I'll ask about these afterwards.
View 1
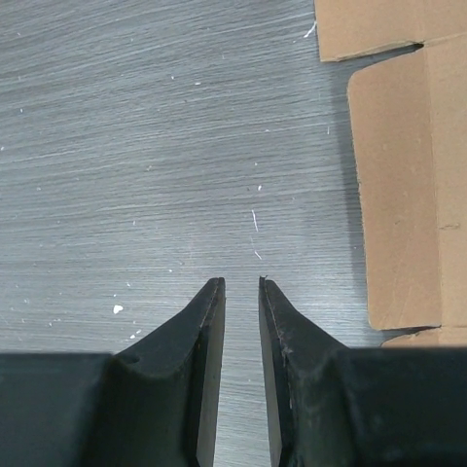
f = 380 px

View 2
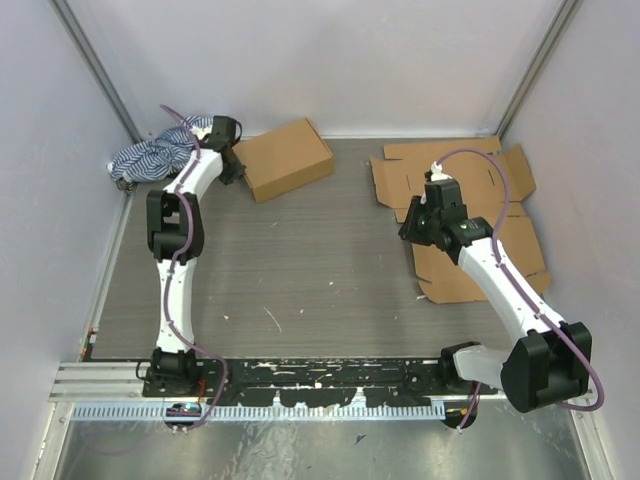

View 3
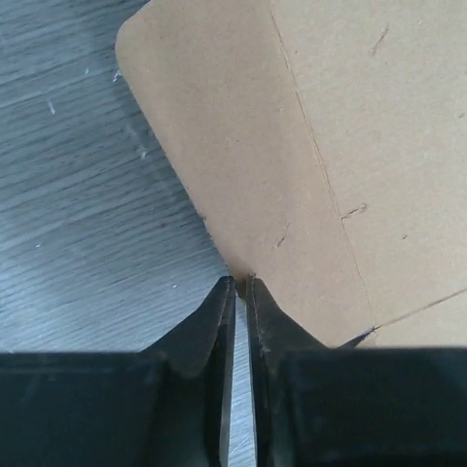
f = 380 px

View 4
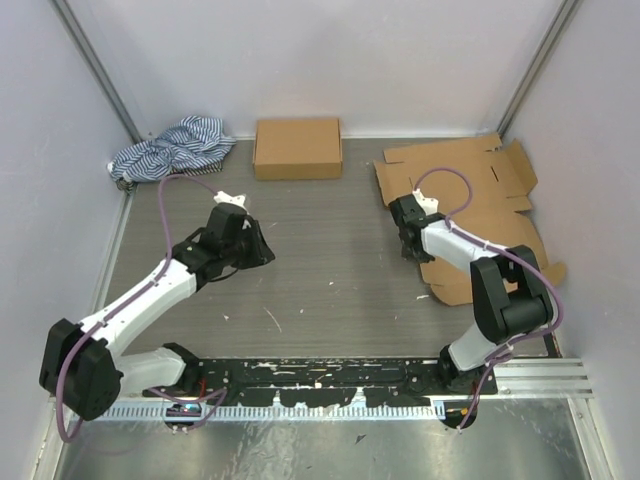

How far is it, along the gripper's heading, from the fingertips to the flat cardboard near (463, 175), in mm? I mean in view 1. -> About 98 millimeters.
